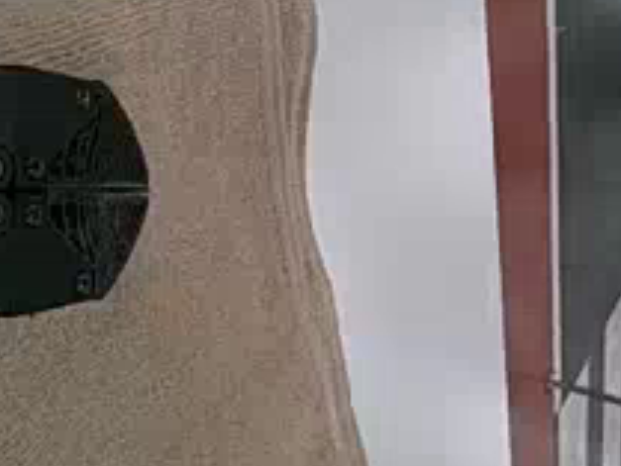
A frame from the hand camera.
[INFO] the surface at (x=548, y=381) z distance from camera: 344 cm
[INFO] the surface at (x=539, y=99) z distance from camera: 281 cm
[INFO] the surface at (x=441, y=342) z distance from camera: 47 cm
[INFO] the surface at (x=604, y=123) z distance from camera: 373 cm
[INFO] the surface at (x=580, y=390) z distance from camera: 327 cm
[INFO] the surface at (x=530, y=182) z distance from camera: 285 cm
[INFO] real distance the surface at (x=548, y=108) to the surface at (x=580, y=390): 147 cm
